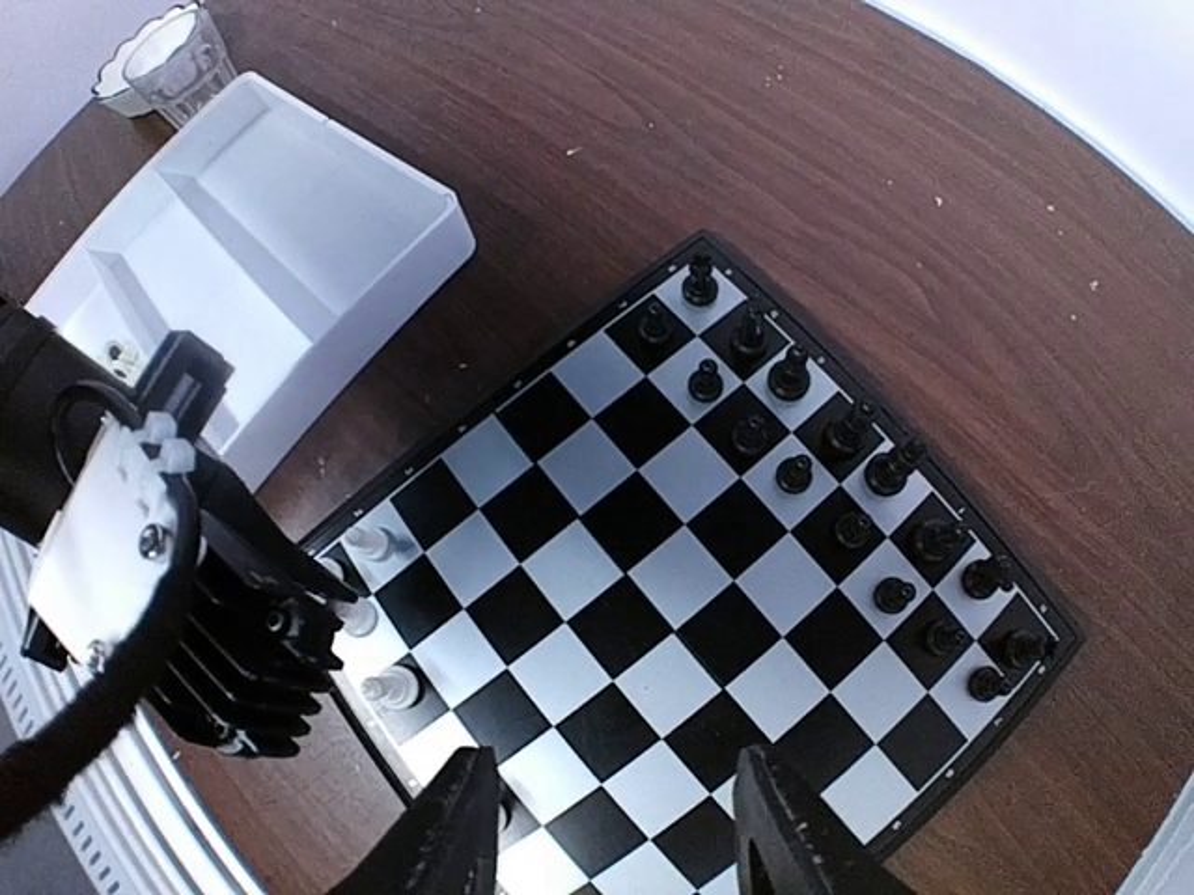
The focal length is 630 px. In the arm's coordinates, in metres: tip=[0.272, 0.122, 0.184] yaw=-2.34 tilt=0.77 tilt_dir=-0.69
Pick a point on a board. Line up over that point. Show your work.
Board: at (616, 606)
Where the gripper would land: (645, 712)
Gap right in the image ~ -0.012 m
Gap up in the image ~ 0.044 m
Image right, in the arm's axes = (cos(yaw), sin(yaw)) = (cos(-2.34), sin(-2.34)) = (-0.696, -0.718)
Image up, in the arm's axes = (-sin(yaw), cos(yaw)) = (0.718, -0.696)
Move = gap right * image right + gap up * image up = -0.012 * (-0.696, -0.718) + 0.044 * (0.718, -0.696) = (0.040, -0.022) m
Target = tip + move = (0.272, 0.122) + (0.040, -0.022) = (0.312, 0.100) m
Distance to move = sqrt(0.040**2 + (-0.022)**2) = 0.046 m
Lined up before moving (within 0.02 m)? 0.046 >= 0.02, so no
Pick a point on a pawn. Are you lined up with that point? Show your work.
Pawn: at (790, 381)
Where the gripper would land: (645, 712)
Gap right in the image ~ 0.067 m
Gap up in the image ~ 0.138 m
Image right, in the arm's axes = (cos(yaw), sin(yaw)) = (cos(-2.34), sin(-2.34)) = (-0.696, -0.718)
Image up, in the arm's axes = (-sin(yaw), cos(yaw)) = (0.718, -0.696)
Move = gap right * image right + gap up * image up = 0.067 * (-0.696, -0.718) + 0.138 * (0.718, -0.696) = (0.052, -0.144) m
Target = tip + move = (0.272, 0.122) + (0.052, -0.144) = (0.324, -0.022) m
Distance to move = sqrt(0.052**2 + (-0.144)**2) = 0.153 m
Lined up (within 0.02 m)? 0.153 >= 0.02, so no
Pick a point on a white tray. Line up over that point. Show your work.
White tray: at (275, 237)
Where the gripper would land: (645, 712)
Gap right in the image ~ -0.230 m
Gap up in the image ~ 0.270 m
Image right, in the arm's axes = (cos(yaw), sin(yaw)) = (cos(-2.34), sin(-2.34)) = (-0.696, -0.718)
Image up, in the arm's axes = (-sin(yaw), cos(yaw)) = (0.718, -0.696)
Move = gap right * image right + gap up * image up = -0.230 * (-0.696, -0.718) + 0.270 * (0.718, -0.696) = (0.354, -0.023) m
Target = tip + move = (0.272, 0.122) + (0.354, -0.023) = (0.626, 0.099) m
Distance to move = sqrt(0.354**2 + (-0.023)**2) = 0.355 m
Lined up before moving (within 0.02 m)? 0.355 >= 0.02, so no
